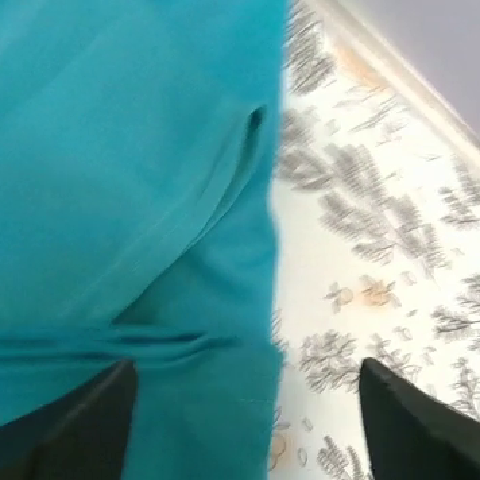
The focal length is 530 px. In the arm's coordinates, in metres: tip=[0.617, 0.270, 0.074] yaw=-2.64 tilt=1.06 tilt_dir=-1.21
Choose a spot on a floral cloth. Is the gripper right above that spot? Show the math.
Floral cloth: pixel (410, 273)
Where the gripper would land: (226, 374)
Offset right in the picture ≈ 0.081 m
Offset up in the picture ≈ 0.043 m
Picture right, in the arm's axes = (cos(yaw), sin(yaw)) = (cos(-2.64), sin(-2.64)) = (-0.877, -0.481)
Picture up, in the arm's axes = (-sin(yaw), cos(yaw)) = (0.481, -0.877)
Move = offset right × picture right + offset up × picture up = 0.081 × (-0.877, -0.481) + 0.043 × (0.481, -0.877) = (-0.050, -0.077) m
Target = tip + move = (0.617, 0.270) + (-0.050, -0.077) = (0.567, 0.193) m
Distance to move = √((-0.050)² + (-0.077)²) = 0.092 m
Lined up (within 0.02 m)? 0.092 ≥ 0.02, so no
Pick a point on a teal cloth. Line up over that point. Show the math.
Teal cloth: pixel (45, 181)
Where the gripper would land: (226, 374)
Offset right in the picture ≈ -0.062 m
Offset up in the picture ≈ 0.062 m
Picture right, in the arm's axes = (cos(yaw), sin(yaw)) = (cos(-2.64), sin(-2.64)) = (-0.877, -0.481)
Picture up, in the arm's axes = (-sin(yaw), cos(yaw)) = (0.481, -0.877)
Move = offset right × picture right + offset up × picture up = -0.062 × (-0.877, -0.481) + 0.062 × (0.481, -0.877) = (0.084, -0.025) m
Target = tip + move = (0.617, 0.270) + (0.084, -0.025) = (0.701, 0.245) m
Distance to move = √(0.084² + (-0.025)²) = 0.088 m
Already lined up (within 0.02 m)? 0.088 ≥ 0.02, so no
